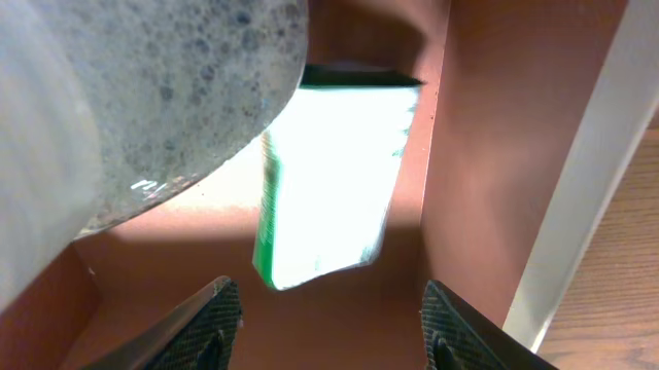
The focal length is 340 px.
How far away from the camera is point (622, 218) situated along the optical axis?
0.19 meters

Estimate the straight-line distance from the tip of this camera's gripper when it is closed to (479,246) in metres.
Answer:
0.06

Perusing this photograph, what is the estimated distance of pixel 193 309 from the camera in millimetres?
71

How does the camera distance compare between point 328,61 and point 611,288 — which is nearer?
point 328,61

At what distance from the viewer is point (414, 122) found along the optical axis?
149 millimetres

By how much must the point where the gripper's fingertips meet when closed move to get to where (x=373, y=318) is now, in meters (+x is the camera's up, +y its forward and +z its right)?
(-0.040, 0.091, 0.026)

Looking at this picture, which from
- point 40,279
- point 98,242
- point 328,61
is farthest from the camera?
point 98,242

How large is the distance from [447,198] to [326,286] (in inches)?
3.82

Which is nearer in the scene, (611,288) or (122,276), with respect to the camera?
(122,276)

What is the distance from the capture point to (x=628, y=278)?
216mm

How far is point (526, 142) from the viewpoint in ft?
0.28

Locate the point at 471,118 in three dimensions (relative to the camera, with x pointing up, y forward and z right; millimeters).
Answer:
(22, 115, 50)

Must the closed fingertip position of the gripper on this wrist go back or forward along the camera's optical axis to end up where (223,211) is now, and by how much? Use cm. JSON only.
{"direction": "forward", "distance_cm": 7.4}

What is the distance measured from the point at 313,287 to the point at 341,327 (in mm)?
30

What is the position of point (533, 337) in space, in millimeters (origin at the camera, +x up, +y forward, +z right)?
(-41, 89, 56)

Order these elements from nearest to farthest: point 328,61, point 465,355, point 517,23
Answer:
point 465,355, point 517,23, point 328,61

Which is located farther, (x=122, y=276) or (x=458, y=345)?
(x=122, y=276)

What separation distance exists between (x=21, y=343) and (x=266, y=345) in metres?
0.11

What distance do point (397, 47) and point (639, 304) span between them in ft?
0.84

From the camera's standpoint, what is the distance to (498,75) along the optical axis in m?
0.10

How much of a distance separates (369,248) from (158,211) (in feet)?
0.36

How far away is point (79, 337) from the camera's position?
17.5cm

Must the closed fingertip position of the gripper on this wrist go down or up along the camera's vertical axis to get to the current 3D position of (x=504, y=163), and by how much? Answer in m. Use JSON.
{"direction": "up", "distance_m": 0.040}

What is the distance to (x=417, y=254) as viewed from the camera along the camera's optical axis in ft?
0.62

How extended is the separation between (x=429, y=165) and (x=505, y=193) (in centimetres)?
6.4

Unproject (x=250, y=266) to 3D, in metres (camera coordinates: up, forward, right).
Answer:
(-0.047, 0.189, -0.043)

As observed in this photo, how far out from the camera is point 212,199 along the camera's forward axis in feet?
0.54
